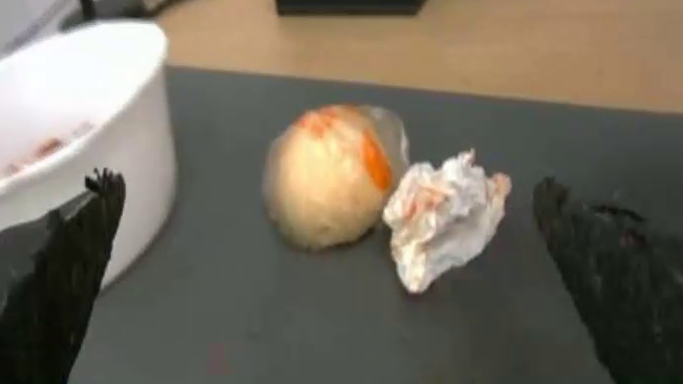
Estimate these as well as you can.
[request] How wide does the hand have to open to take the white tissue at pixel (x=445, y=212), in cm? Return JSON.
[reply] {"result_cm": 5.8}
[request] Say the depth of the white tissue at pixel (x=445, y=212). Answer in cm. Return JSON.
[reply] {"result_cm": 26.8}
